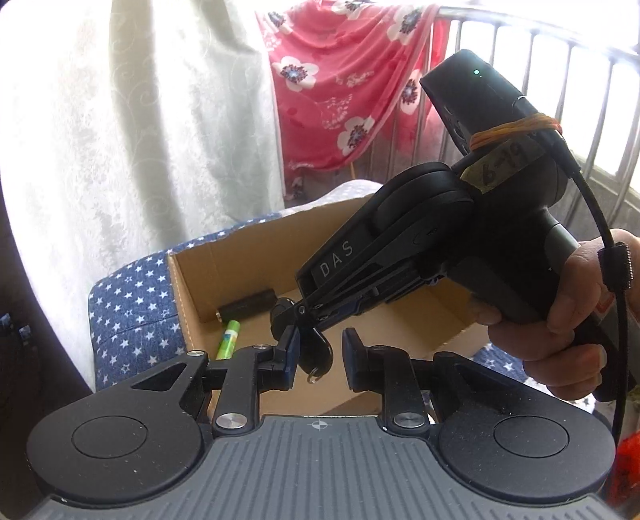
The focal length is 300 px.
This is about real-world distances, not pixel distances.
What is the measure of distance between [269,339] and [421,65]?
1.214m

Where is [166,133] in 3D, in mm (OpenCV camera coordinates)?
(-440, -373, 715)

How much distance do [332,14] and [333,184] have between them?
90.8cm

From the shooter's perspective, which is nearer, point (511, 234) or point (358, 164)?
point (511, 234)

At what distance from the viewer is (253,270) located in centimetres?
35.8

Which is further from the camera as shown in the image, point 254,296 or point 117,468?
point 254,296

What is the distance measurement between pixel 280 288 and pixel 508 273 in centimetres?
31.5

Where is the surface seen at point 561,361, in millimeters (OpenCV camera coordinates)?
(103, 42, 93)

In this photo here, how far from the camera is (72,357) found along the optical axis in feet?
0.819

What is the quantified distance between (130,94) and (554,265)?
88.2 centimetres

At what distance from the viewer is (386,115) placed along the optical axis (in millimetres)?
1141

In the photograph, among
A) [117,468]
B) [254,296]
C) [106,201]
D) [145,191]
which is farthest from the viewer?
[145,191]

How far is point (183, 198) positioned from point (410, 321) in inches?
32.58

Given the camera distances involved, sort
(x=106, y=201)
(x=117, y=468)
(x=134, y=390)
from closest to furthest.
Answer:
(x=117, y=468), (x=134, y=390), (x=106, y=201)

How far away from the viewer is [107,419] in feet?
0.169

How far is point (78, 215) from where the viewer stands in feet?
1.180

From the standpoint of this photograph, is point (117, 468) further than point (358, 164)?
No

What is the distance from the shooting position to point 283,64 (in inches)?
46.98

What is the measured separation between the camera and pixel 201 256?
12.29 inches

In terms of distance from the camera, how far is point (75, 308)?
30.7 cm

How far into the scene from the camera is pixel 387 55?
3.252 feet

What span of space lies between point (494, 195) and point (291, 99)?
1.413 metres

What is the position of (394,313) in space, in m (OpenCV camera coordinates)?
(0.089, 0.059, 0.355)
